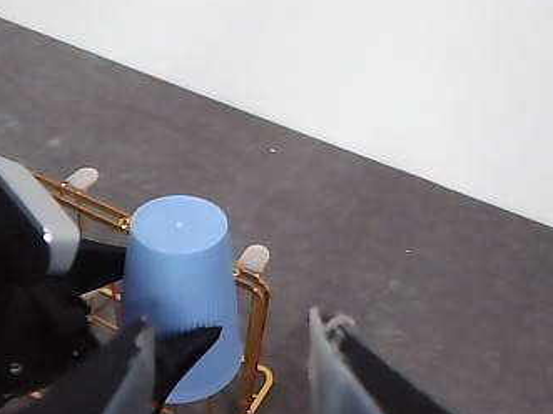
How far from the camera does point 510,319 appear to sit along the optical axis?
0.761m

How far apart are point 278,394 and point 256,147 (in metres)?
0.354

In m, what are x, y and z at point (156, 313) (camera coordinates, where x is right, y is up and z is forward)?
(-0.053, -0.047, 0.333)

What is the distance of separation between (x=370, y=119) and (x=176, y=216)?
0.601 metres

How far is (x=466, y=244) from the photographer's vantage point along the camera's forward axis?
837 mm

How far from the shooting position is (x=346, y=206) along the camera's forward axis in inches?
33.68

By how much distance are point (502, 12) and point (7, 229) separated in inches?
23.51

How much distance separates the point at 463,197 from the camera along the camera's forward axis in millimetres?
901

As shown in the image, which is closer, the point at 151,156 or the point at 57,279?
the point at 57,279

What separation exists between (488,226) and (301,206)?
0.704 ft

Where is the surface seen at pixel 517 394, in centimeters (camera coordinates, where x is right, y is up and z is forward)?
(21.5, -16.8, 69.0)

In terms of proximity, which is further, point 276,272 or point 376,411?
point 276,272

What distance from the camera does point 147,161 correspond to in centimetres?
86.1

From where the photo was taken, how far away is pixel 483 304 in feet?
2.524

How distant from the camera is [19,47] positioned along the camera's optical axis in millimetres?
999

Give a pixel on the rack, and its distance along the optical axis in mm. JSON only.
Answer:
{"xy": [254, 336], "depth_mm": 554}

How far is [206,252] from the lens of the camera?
12.71 inches

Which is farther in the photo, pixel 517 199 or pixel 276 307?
pixel 517 199

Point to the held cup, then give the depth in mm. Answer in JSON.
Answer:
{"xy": [184, 296], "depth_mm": 328}
